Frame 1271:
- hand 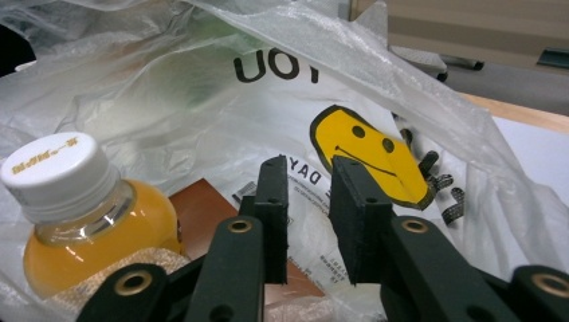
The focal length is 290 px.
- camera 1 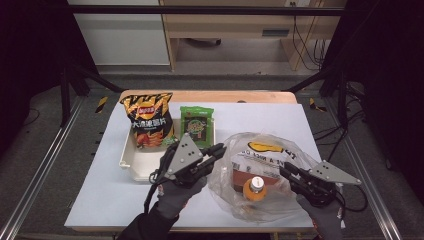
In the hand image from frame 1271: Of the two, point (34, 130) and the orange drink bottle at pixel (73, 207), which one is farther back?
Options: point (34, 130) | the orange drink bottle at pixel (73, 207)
point (34, 130)

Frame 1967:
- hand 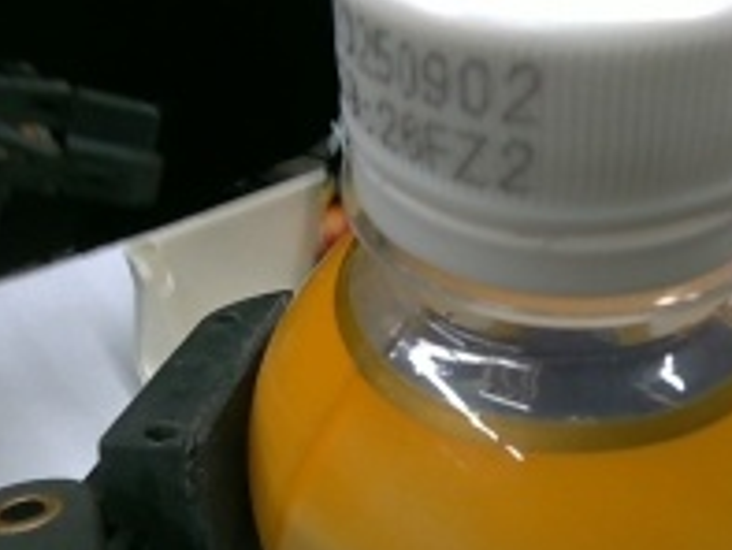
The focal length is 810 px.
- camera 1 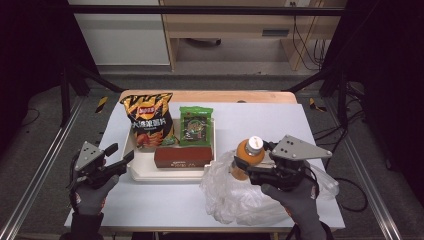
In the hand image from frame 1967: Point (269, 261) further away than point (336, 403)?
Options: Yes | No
Yes

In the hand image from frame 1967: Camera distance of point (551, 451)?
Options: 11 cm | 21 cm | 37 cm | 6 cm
6 cm

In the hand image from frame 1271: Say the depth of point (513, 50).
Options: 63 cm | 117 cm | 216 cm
117 cm

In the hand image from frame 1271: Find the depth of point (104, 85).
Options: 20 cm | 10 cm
20 cm

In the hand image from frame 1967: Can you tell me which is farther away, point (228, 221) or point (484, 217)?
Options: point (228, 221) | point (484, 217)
point (228, 221)

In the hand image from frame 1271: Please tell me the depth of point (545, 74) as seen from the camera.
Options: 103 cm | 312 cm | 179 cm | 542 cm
179 cm

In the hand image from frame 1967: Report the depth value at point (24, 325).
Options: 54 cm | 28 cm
54 cm

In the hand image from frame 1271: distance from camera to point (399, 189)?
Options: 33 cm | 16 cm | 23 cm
23 cm

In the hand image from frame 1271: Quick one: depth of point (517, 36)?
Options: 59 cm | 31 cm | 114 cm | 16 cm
114 cm

